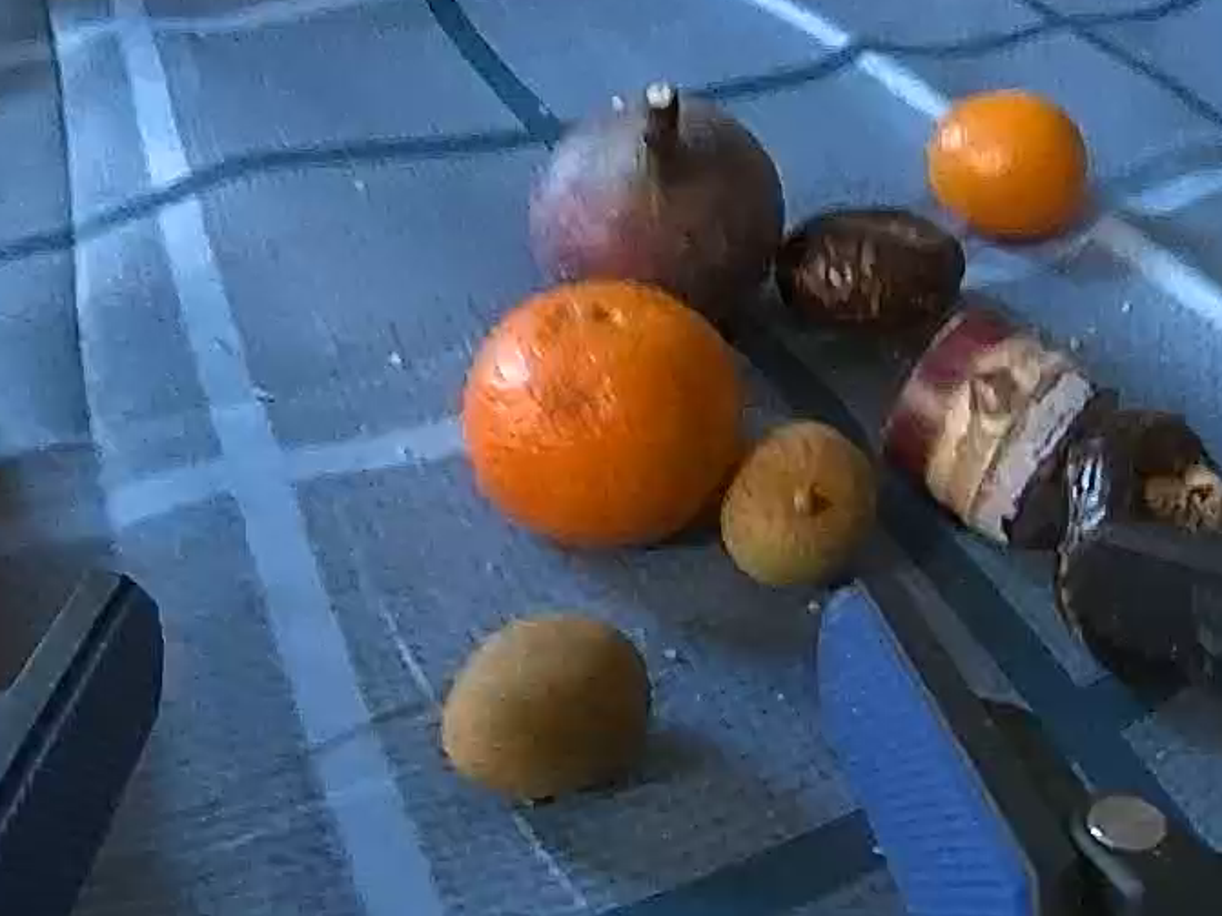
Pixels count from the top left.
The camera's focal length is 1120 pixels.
Should a gripper that must stay clear of the small tan fruit at (800, 499) avoid moving right from the small round brown fruit at (547, 712), as seen by the camera?
=> yes
In the camera image, which way should you move to go from the small tan fruit at (800, 499) toward the small round brown fruit at (547, 712), right or left?
=> left
If paint floods the photo upward from the bottom, does the small round brown fruit at (547, 712) stay clear of it longer than the small tan fruit at (800, 499)?
=> no
